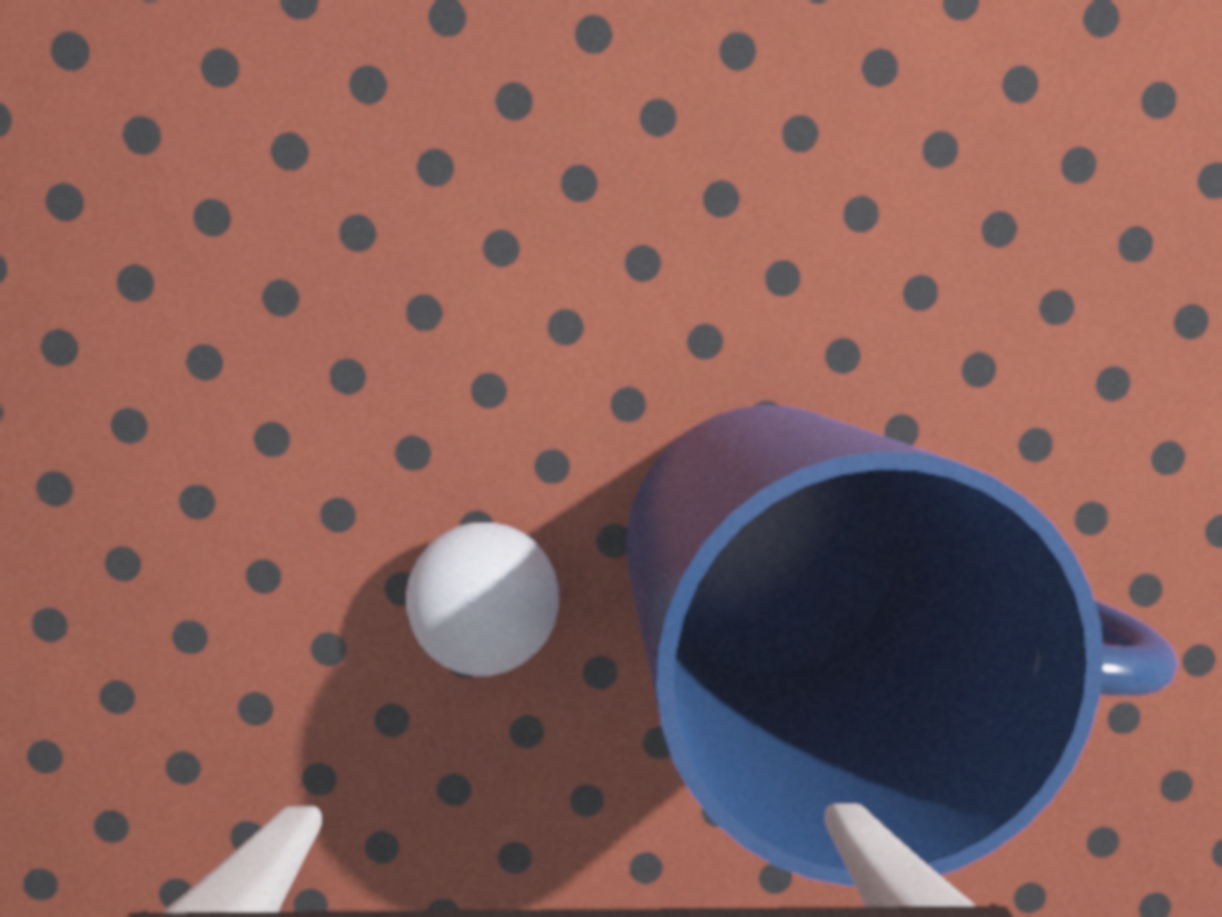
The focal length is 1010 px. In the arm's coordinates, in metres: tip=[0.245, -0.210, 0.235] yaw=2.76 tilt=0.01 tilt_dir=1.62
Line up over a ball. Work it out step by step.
Ball: pixel (482, 598)
Going straight down, the gripper lands at: (575, 573)
Error right in the picture ≈ -0.023 m
Error up in the picture ≈ 0.003 m
Picture right, in the arm's axes = (cos(yaw), sin(yaw)) = (cos(2.76), sin(2.76)) = (-0.928, 0.372)
Picture up, in the arm's axes = (-sin(yaw), cos(yaw)) = (-0.372, -0.928)
Move = error right × picture right + error up × picture up = -0.023 × (-0.928, 0.372) + 0.003 × (-0.372, -0.928) = (0.020, -0.011) m
New position = tip + move = (0.245, -0.210) + (0.020, -0.011) = (0.265, -0.221) m
Distance to move = √(0.020² + (-0.011)²) = 0.023 m
Lined up before the move (within 0.02 m)? 0.023 ≥ 0.02, so no
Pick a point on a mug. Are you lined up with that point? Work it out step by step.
Mug: pixel (865, 639)
Going straight down, the gripper lands at: (575, 573)
Error right in the picture ≈ 0.082 m
Error up in the picture ≈ -0.017 m
Picture right, in the arm's axes = (cos(yaw), sin(yaw)) = (cos(2.76), sin(2.76)) = (-0.928, 0.372)
Picture up, in the arm's axes = (-sin(yaw), cos(yaw)) = (-0.372, -0.928)
Move = error right × picture right + error up × picture up = 0.082 × (-0.928, 0.372) + (-0.017) × (-0.372, -0.928) = (-0.070, 0.046) m
New position = tip + move = (0.245, -0.210) + (-0.070, 0.046) = (0.175, -0.164) m
Distance to move = √((-0.070)² + 0.046²) = 0.084 m
Lined up (within 0.02 m)? 0.084 ≥ 0.02, so no
